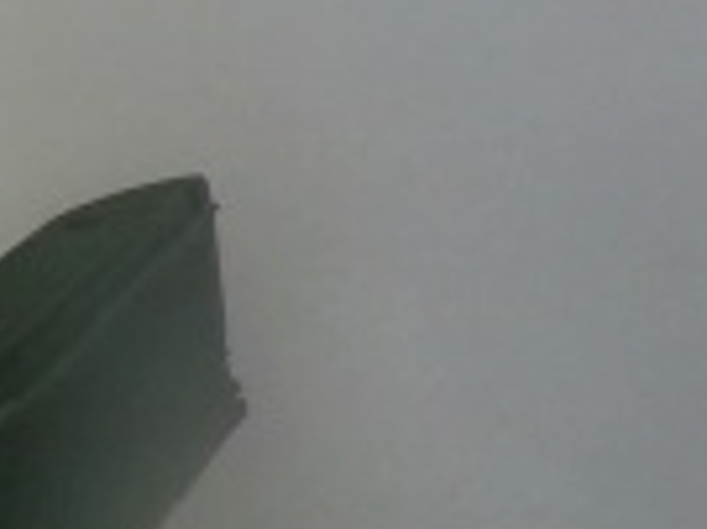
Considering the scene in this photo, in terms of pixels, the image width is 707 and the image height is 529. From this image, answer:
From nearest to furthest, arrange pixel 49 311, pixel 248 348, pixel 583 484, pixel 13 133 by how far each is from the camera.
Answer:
pixel 49 311, pixel 583 484, pixel 248 348, pixel 13 133

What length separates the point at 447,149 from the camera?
0.248m

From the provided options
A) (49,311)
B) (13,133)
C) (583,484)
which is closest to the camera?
(49,311)

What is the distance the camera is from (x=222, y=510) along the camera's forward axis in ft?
0.610

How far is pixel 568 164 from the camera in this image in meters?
0.236

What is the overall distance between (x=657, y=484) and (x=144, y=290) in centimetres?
11.3

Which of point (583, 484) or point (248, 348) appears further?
point (248, 348)

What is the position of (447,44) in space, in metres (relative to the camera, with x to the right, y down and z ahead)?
(0.024, -0.054, 0.283)

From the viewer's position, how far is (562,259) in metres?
0.213

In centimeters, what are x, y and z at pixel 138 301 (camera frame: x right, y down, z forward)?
(-1.3, 0.2, 7.8)

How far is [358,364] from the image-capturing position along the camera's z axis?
0.204m

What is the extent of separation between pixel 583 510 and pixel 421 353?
0.044m

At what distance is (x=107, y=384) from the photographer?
7.5 cm

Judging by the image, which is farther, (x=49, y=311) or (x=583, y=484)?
(x=583, y=484)

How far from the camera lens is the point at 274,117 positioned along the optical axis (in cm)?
26.9

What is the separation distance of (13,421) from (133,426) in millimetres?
13

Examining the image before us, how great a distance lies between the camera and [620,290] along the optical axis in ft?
0.669

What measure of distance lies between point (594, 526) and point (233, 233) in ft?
0.334

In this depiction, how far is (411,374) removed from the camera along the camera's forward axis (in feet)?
0.653

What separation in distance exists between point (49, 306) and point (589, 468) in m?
0.118

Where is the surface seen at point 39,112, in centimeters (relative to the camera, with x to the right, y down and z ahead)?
(-7.0, -3.6, 28.8)
